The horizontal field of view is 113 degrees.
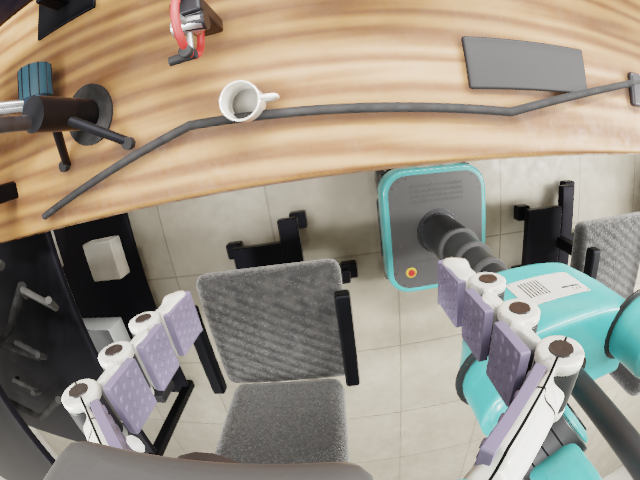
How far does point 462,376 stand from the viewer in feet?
1.553

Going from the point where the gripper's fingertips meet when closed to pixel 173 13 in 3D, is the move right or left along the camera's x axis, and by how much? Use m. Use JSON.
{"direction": "left", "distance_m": 0.263}

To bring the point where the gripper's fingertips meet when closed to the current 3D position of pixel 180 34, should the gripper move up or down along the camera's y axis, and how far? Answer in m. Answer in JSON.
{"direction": "up", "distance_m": 0.404}

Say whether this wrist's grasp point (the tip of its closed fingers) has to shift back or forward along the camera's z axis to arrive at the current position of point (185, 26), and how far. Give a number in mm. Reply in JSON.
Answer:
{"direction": "forward", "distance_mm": 360}

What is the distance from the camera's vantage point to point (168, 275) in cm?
168.0

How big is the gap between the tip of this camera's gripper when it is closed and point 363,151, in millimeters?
653

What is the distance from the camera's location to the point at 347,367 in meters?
1.048

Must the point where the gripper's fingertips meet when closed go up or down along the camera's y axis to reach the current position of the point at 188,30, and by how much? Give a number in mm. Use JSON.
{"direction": "up", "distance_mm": 444}

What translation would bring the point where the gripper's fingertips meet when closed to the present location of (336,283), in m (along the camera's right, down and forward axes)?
(0.058, 0.117, 0.919)

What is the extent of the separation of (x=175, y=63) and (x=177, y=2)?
0.130 m

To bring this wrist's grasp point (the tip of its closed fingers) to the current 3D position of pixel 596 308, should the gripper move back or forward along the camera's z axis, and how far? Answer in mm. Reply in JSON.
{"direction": "forward", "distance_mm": 301}

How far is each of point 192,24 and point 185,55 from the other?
0.247 feet

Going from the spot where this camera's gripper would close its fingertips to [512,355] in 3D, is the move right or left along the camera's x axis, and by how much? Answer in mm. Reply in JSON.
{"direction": "right", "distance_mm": 57}

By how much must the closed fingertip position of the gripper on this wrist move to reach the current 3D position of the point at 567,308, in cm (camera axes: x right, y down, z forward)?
(46.5, 10.1, 32.8)

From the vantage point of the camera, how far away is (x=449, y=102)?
27.68 inches

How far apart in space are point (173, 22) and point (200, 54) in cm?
11.4

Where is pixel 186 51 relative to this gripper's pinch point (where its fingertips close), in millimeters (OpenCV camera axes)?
(-249, -383, 359)

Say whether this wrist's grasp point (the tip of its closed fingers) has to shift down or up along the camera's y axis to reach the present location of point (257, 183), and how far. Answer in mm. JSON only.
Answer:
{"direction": "up", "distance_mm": 165}

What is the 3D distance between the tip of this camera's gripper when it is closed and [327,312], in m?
0.973

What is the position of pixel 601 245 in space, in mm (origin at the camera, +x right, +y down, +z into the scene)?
(1183, 23, 1005)
